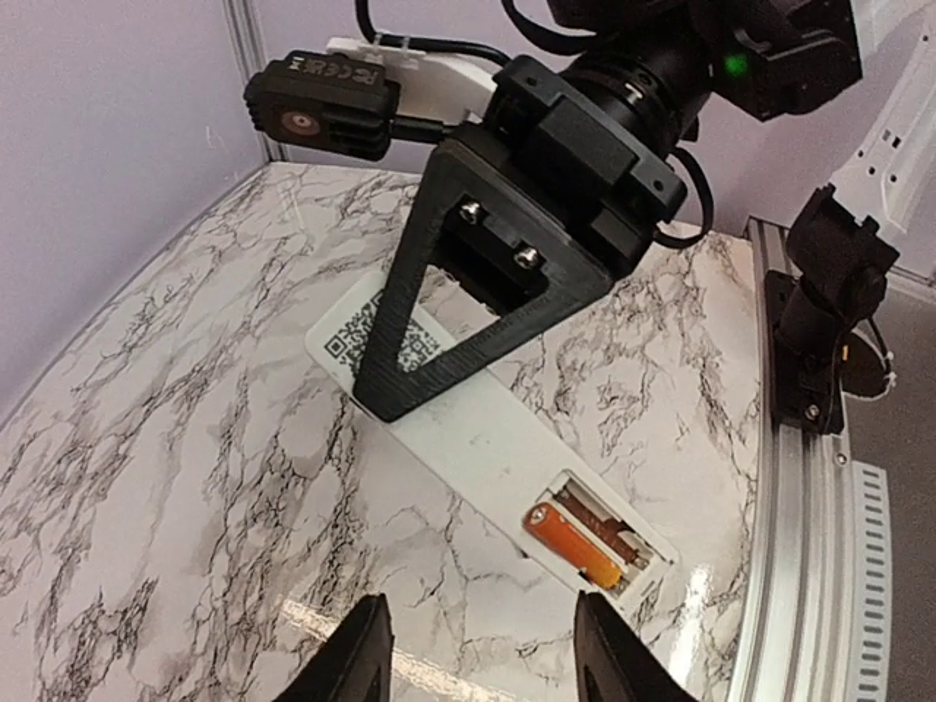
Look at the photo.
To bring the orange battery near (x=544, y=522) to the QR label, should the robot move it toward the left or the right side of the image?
left

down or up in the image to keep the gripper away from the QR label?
down

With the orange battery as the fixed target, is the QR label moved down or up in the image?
down

